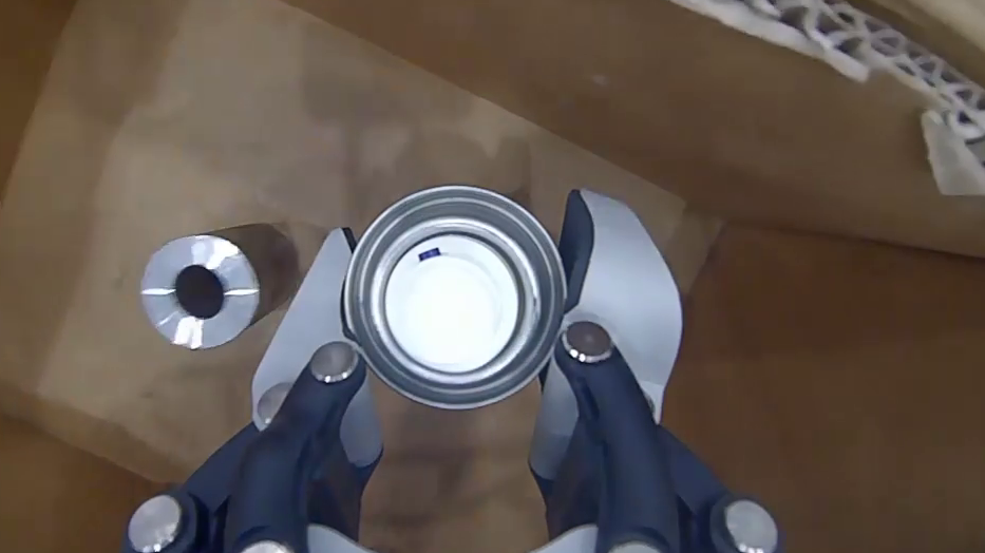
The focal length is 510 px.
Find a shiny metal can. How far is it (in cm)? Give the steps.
Location: (455, 281)
Edges: (426, 402), (483, 190)
Size in pixels = √((483 - 426)² + (402 - 190)²) = 220 px
Actual size ≈ 4.1 cm
Depth = focal length × actual size / size in pixels = 510 × 4.1 / 220 = 9.5 cm
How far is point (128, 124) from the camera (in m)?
0.216
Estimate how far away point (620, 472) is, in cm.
7.0
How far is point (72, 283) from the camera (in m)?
0.222
